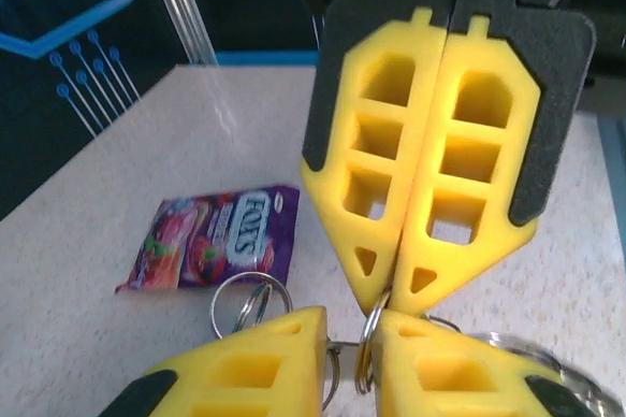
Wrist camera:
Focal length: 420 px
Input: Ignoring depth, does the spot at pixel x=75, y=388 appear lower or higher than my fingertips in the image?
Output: lower
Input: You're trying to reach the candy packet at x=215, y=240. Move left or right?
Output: left
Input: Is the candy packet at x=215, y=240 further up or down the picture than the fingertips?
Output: up
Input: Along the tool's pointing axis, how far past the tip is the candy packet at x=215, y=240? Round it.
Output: 0.26m
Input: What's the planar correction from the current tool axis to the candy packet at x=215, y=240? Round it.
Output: left 0.13m and down 0.17m
